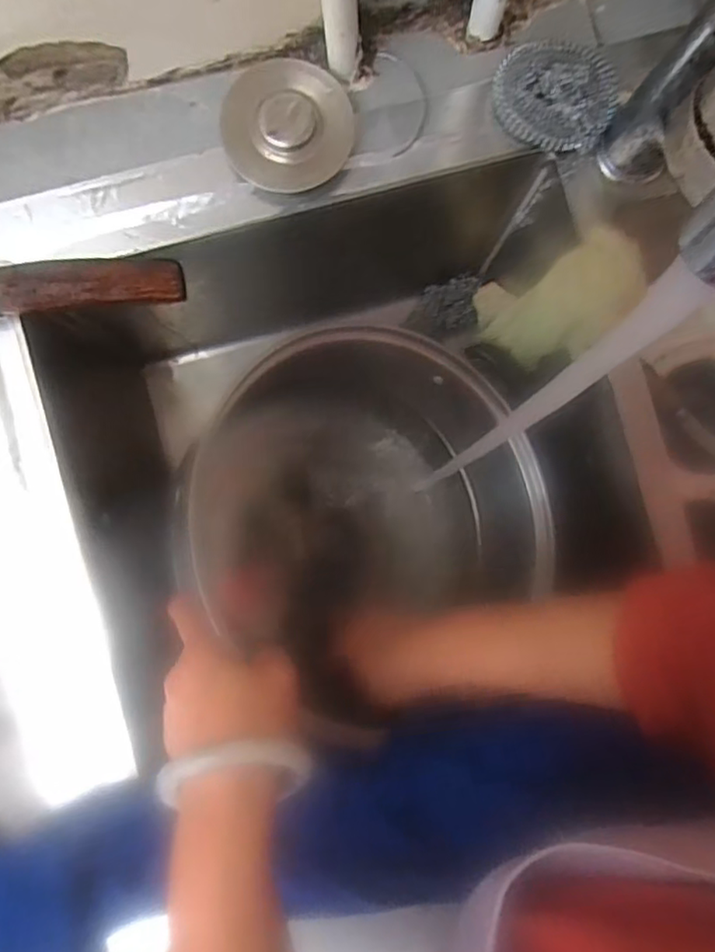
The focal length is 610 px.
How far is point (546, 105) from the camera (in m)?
0.38
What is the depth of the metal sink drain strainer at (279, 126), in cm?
39.4
